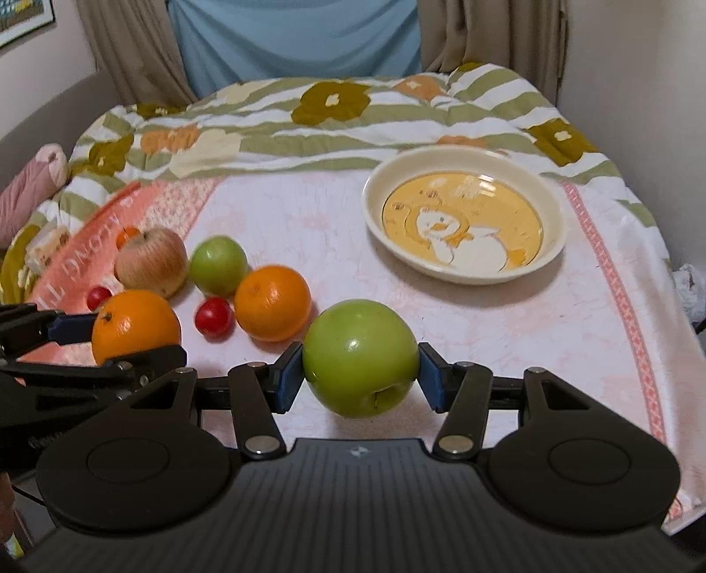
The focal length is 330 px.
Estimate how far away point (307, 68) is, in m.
1.324
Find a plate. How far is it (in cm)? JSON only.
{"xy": [462, 213], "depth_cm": 31.5}
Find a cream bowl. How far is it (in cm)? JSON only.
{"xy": [430, 160], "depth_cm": 35.7}
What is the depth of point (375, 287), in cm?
27.2
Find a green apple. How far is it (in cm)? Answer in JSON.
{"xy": [361, 355], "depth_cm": 11.6}
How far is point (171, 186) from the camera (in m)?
0.430
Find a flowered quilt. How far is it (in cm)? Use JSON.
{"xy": [290, 124], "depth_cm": 89.8}
